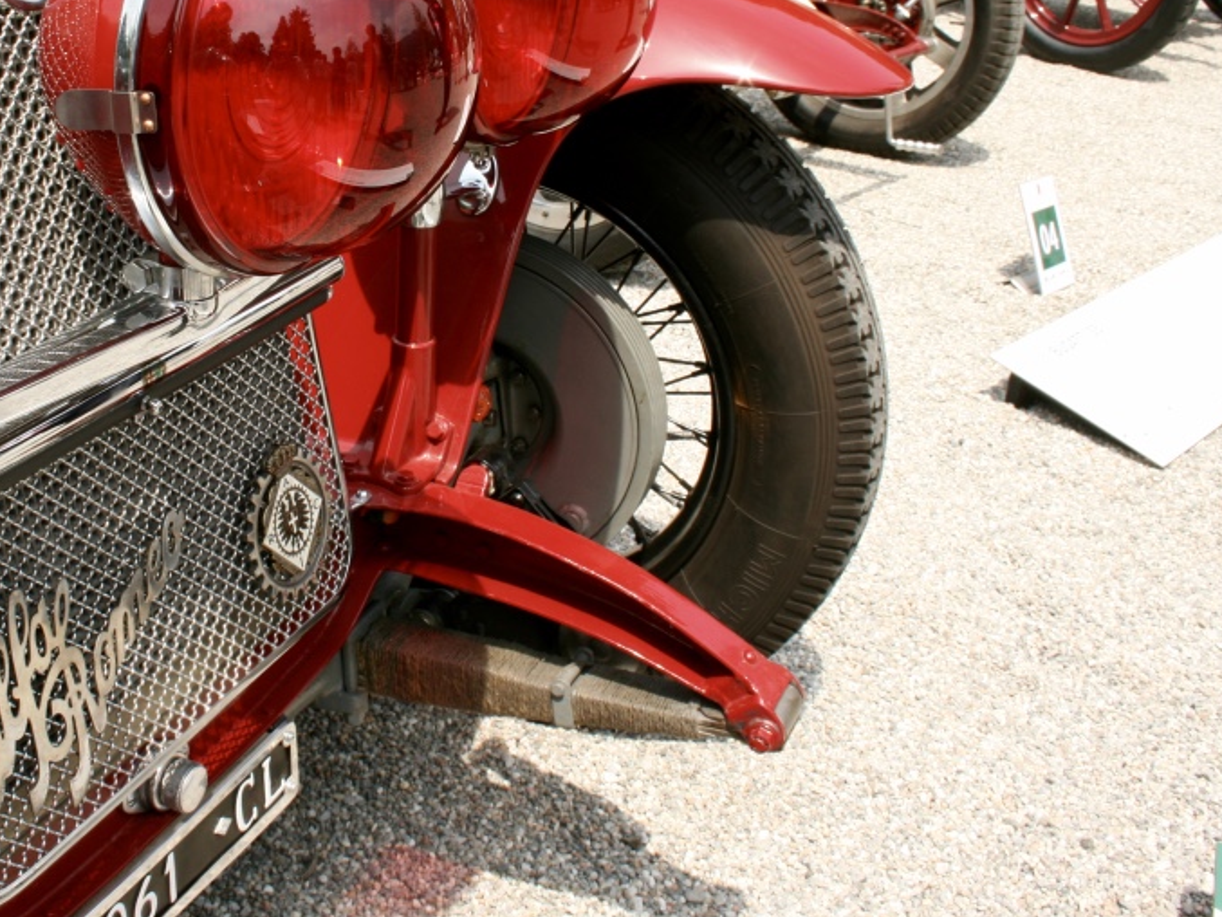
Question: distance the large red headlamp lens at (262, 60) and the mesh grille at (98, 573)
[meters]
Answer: 0.4 m.

